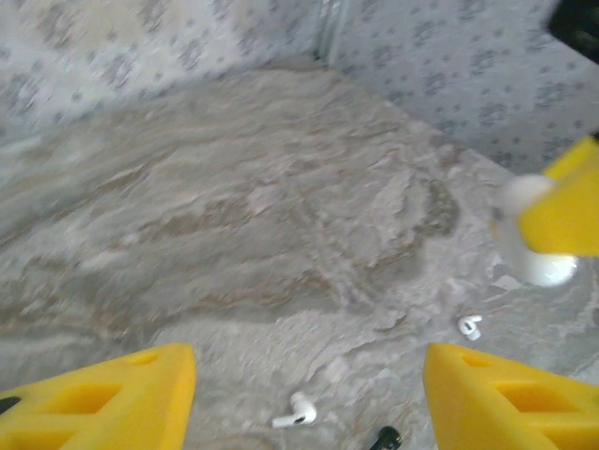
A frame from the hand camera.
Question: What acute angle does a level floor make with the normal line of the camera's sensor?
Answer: approx. 46°

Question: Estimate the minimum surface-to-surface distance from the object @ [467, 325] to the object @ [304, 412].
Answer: approx. 165 mm

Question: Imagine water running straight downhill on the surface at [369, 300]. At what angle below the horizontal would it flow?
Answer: approx. 0°

